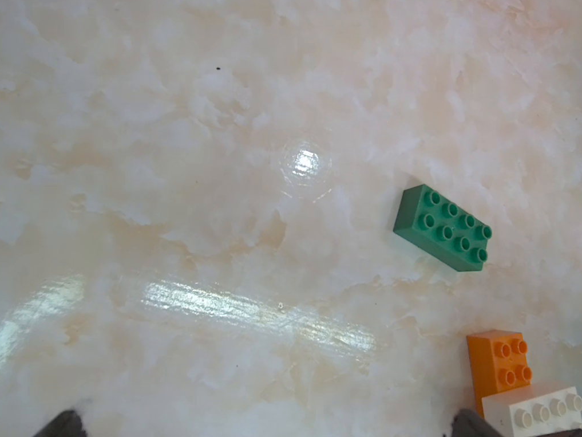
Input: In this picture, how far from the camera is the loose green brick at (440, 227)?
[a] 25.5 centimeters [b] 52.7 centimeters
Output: a
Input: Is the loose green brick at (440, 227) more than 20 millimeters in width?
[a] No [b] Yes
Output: b
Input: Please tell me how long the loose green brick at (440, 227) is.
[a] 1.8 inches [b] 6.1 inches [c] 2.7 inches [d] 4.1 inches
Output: c
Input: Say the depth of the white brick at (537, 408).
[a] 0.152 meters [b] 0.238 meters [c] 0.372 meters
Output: b
